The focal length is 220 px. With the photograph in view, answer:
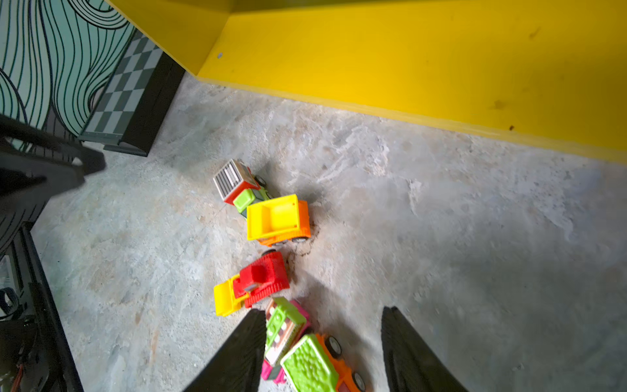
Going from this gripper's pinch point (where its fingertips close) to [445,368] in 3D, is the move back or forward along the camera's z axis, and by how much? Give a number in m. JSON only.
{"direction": "back", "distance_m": 0.033}

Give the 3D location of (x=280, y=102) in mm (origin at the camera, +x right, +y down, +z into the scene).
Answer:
(-42, -93, 242)

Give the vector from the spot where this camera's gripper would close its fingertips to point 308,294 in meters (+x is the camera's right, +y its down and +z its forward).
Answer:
(-0.008, 0.022, 0.075)

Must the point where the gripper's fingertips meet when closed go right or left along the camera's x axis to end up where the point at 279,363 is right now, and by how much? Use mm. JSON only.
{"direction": "left", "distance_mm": 25}

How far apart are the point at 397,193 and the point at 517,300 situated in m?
0.086

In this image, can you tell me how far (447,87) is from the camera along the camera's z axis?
15.8 cm

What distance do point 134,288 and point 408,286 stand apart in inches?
11.91

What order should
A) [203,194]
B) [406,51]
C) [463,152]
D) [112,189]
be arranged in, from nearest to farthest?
1. [463,152]
2. [406,51]
3. [203,194]
4. [112,189]

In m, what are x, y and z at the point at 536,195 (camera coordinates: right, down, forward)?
(0.128, 0.001, 0.130)

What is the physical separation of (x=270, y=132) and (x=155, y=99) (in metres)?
0.233

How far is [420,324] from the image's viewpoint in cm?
13.7

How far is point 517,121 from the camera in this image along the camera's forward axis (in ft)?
0.441

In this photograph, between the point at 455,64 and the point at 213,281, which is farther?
the point at 213,281

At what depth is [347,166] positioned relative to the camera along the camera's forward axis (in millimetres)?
186

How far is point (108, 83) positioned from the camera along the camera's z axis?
1.287 ft

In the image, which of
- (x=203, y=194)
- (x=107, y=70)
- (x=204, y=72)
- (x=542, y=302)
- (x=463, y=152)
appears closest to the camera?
(x=542, y=302)

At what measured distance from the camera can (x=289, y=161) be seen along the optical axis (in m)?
0.213

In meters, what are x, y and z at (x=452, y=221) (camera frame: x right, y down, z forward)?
(0.087, 0.017, 0.144)

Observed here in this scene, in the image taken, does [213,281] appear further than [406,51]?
Yes

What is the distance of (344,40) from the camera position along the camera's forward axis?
21.5 cm

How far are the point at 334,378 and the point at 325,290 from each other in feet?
0.167

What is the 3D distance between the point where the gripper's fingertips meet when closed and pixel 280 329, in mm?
58

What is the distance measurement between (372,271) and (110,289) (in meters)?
0.333

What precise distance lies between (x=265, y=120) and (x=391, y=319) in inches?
8.58

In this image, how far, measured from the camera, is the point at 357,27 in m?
0.213

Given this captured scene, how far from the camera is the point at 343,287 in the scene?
0.161 m
